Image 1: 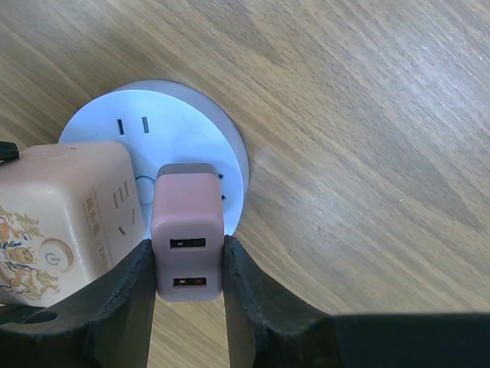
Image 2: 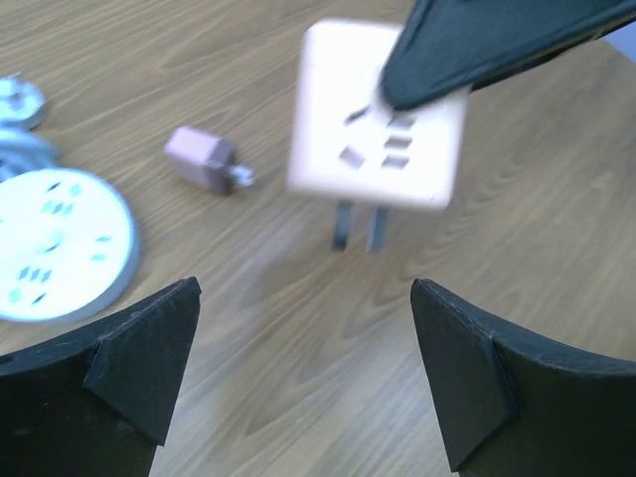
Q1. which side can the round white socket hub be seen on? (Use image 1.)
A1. left

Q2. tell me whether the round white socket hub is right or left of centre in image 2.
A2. left

